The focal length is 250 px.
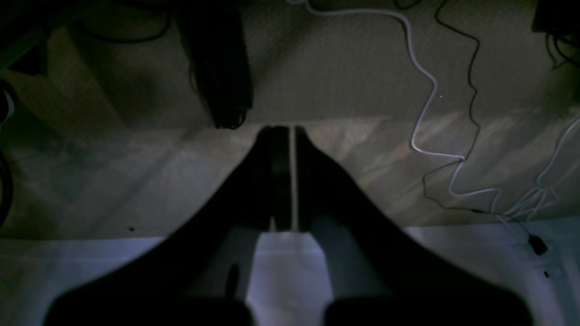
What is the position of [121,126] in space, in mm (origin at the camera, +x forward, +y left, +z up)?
(198, 136, 30)

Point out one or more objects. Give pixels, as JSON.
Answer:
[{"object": "thin black cable", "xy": [476, 91]}, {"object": "white cable", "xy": [422, 113]}, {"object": "dark upright post", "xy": [222, 68]}]

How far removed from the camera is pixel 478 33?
16.4cm

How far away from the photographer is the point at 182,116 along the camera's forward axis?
0.20 m

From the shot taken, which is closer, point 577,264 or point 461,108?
point 461,108

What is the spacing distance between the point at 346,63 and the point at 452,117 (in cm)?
11.1

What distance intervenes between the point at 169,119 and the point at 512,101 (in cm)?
27.9

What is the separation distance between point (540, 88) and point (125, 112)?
32.8 cm

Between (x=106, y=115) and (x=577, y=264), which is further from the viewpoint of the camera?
(x=577, y=264)

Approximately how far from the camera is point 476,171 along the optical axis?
0.26 meters

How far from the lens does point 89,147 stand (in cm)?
21.2

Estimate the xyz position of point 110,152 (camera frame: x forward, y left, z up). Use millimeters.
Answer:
(217, 159, 9)

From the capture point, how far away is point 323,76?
0.589ft

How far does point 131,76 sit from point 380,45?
0.17 m

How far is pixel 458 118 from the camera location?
213mm

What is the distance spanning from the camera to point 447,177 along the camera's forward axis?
26.7cm

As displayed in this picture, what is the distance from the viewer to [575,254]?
0.32 metres
